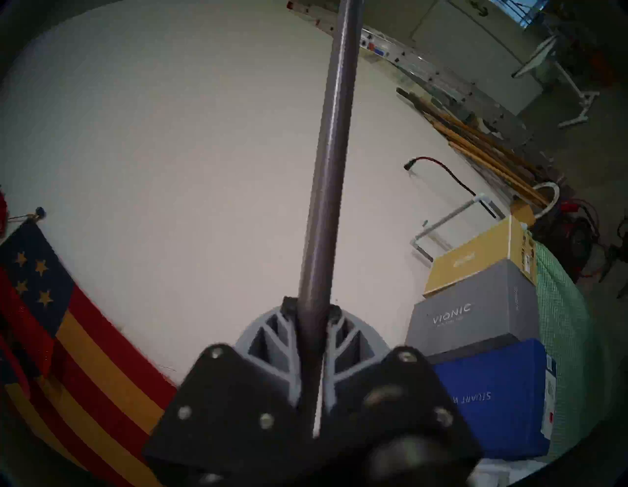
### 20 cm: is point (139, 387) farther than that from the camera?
yep

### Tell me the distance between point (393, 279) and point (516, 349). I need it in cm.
39.6 cm

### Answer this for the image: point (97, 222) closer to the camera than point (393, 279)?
yep

